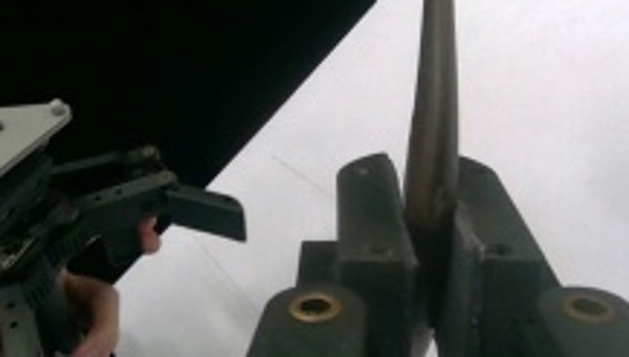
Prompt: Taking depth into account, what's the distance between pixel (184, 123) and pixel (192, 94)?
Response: about 5.8 centimeters

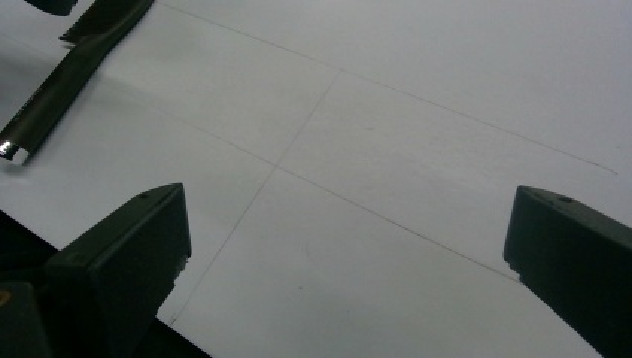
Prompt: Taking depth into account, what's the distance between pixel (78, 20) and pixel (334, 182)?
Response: about 26.9 centimeters

